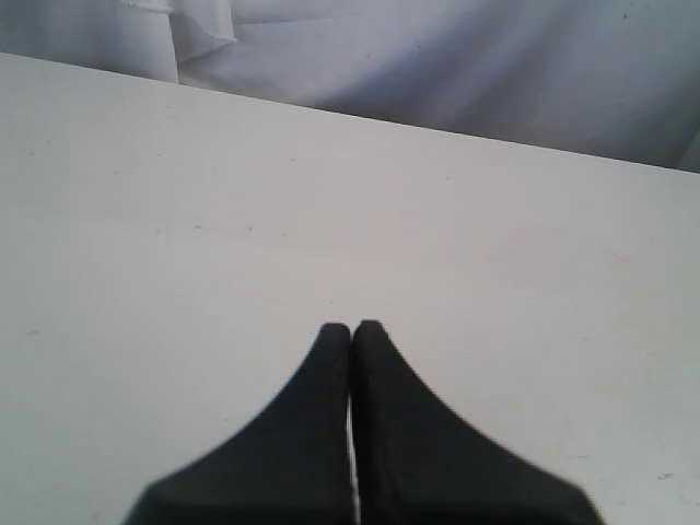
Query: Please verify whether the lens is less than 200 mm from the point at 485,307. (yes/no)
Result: No.
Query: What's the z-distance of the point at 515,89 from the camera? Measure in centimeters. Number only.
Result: 83.7
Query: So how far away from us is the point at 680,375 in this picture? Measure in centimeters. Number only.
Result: 37.8
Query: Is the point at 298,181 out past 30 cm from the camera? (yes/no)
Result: Yes.
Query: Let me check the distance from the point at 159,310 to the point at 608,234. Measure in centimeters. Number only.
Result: 41.4
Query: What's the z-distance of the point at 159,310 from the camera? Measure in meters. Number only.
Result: 0.367
